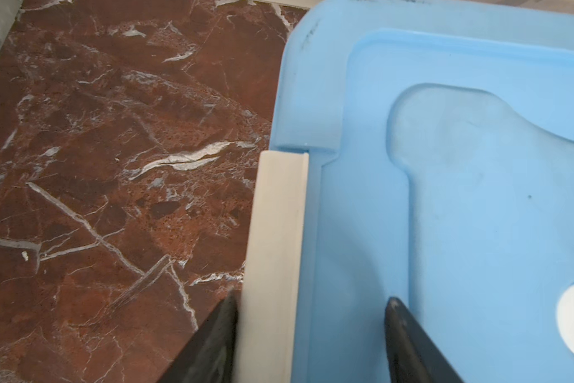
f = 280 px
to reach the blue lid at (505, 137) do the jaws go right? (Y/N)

Y.

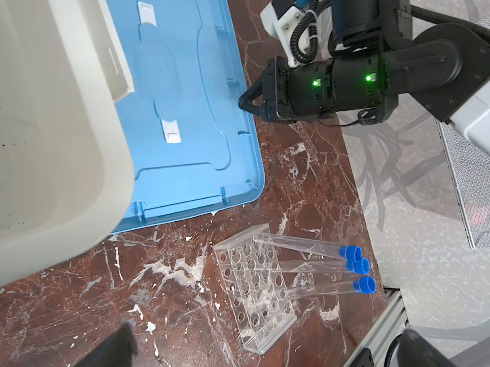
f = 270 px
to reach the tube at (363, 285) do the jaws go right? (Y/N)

Y.

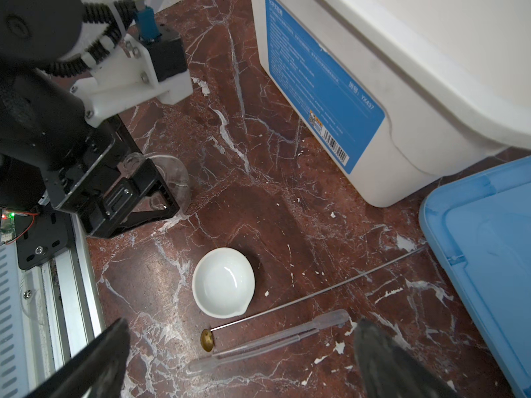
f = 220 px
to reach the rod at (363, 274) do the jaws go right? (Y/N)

Y.

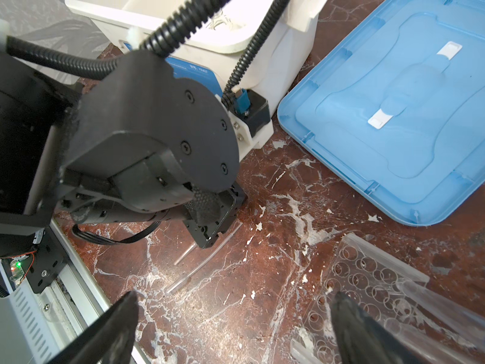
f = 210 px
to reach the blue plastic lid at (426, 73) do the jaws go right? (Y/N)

Y.

